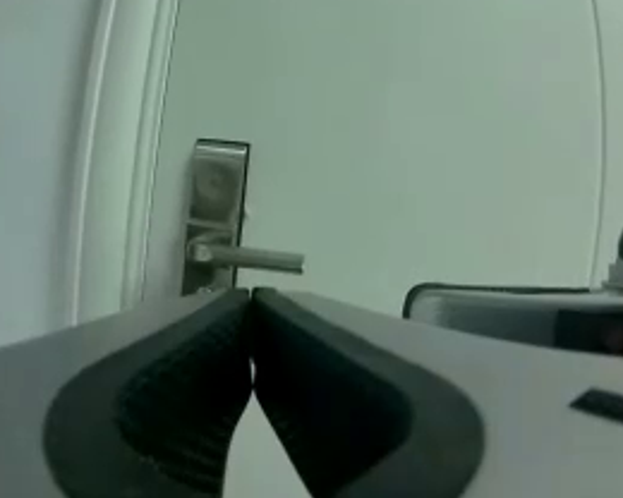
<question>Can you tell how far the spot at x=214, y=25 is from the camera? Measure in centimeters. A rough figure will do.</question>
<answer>approx. 39 cm</answer>
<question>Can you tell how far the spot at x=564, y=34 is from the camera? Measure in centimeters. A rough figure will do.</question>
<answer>approx. 36 cm</answer>
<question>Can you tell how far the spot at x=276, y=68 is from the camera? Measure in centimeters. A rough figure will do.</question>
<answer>approx. 40 cm</answer>
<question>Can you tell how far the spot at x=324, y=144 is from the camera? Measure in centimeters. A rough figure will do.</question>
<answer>approx. 41 cm</answer>
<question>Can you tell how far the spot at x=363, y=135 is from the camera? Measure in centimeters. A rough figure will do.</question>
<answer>approx. 41 cm</answer>
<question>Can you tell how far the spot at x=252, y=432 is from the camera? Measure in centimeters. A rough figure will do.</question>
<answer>approx. 48 cm</answer>
